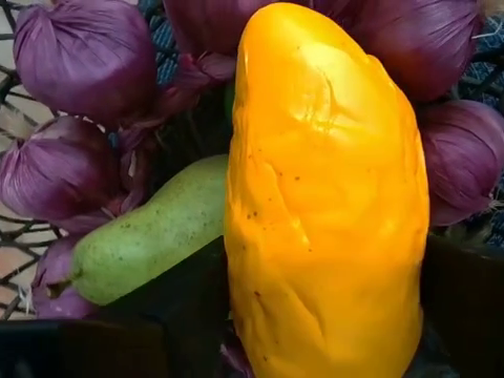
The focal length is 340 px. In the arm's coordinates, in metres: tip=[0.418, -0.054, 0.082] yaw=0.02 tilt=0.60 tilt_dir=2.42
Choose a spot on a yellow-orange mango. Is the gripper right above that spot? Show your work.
Yellow-orange mango: at (327, 189)
Going straight down, the gripper lands at: (322, 247)
Gap right in the image ≈ 0.012 m
Gap up in the image ≈ 0.018 m
Image right, in the arm's axes = (cos(yaw), sin(yaw)) = (cos(0.02), sin(0.02)) = (1.000, 0.020)
Image up, in the arm's axes = (-sin(yaw), cos(yaw)) = (-0.020, 1.000)
Move = gap right × image right + gap up × image up = 0.012 × (1.000, 0.020) + 0.018 × (-0.020, 1.000) = (0.012, 0.018) m
Goal = tip + move = (0.418, -0.054) + (0.012, 0.018) = (0.430, -0.036) m
Length of the move = √(0.012² + 0.018²) = 0.022 m
Lined up (within 0.02 m)? 0.022 ≥ 0.02, so no
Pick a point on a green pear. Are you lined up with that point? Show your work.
Green pear: at (147, 242)
Going straight down, the gripper lands at: (322, 247)
Gap right in the image ≈ -0.055 m
Gap up in the image ≈ 0.001 m
Image right, in the arm's axes = (cos(yaw), sin(yaw)) = (cos(0.02), sin(0.02)) = (1.000, 0.020)
Image up, in the arm's axes = (-sin(yaw), cos(yaw)) = (-0.020, 1.000)
Move = gap right × image right + gap up × image up = -0.055 × (1.000, 0.020) + 0.001 × (-0.020, 1.000) = (-0.055, 0.000) m
Goal = tip + move = (0.418, -0.054) + (-0.055, 0.000) = (0.363, -0.054) m
Length of the move = √((-0.055)² + 0.000²) = 0.055 m
Lined up (within 0.02 m)? 0.055 ≥ 0.02, so no
